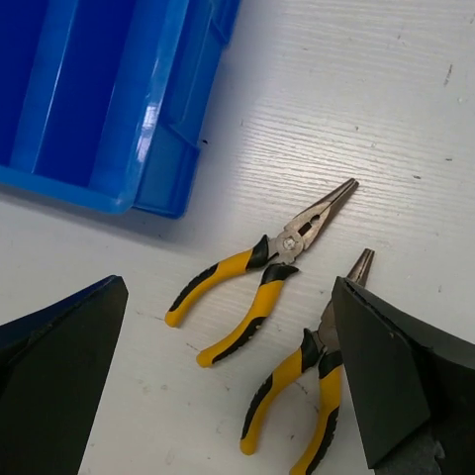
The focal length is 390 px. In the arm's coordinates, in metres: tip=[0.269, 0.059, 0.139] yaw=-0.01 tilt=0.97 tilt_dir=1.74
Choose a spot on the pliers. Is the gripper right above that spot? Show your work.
Pliers: at (282, 249)
Spot straight below the gripper: (279, 278)
Error right in the picture ≈ 0.001 m
Error up in the picture ≈ 0.020 m
Picture right, in the arm's axes = (cos(yaw), sin(yaw)) = (cos(-0.01), sin(-0.01)) = (1.000, -0.010)
Picture up, in the arm's axes = (-sin(yaw), cos(yaw)) = (0.010, 1.000)
Move = error right · picture right + error up · picture up = 0.001 · (1.000, -0.010) + 0.020 · (0.010, 1.000) = (0.001, 0.020) m
Target = tip + move = (0.269, 0.059) + (0.001, 0.020) = (0.270, 0.079) m
Distance to move = √(0.001² + 0.020²) = 0.02002 m
Lined up (within 0.02 m)? 0.02002 ≥ 0.02, so no
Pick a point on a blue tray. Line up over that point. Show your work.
Blue tray: at (71, 101)
Spot straight below the gripper: (279, 278)
Error right in the picture ≈ -0.148 m
Error up in the picture ≈ 0.128 m
Picture right, in the arm's axes = (cos(yaw), sin(yaw)) = (cos(-0.01), sin(-0.01)) = (1.000, -0.010)
Picture up, in the arm's axes = (-sin(yaw), cos(yaw)) = (0.010, 1.000)
Move = error right · picture right + error up · picture up = -0.148 · (1.000, -0.010) + 0.128 · (0.010, 1.000) = (-0.147, 0.129) m
Target = tip + move = (0.269, 0.059) + (-0.147, 0.129) = (0.122, 0.188) m
Distance to move = √((-0.147)² + 0.129²) = 0.196 m
Lined up to begin with (within 0.02 m)? 0.196 ≥ 0.02, so no
